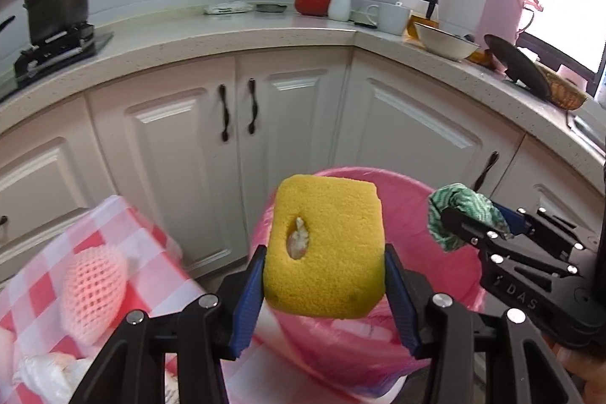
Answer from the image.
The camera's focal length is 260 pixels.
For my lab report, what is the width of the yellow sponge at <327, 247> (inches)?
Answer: 2.1 inches
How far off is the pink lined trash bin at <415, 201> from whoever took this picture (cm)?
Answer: Estimated at 33.7 centimeters.
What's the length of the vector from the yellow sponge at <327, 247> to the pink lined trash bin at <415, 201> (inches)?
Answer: roughly 10.1 inches
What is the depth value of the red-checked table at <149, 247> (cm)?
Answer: Its depth is about 27.2 centimeters.
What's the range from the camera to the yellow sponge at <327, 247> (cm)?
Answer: 11.1 centimeters.
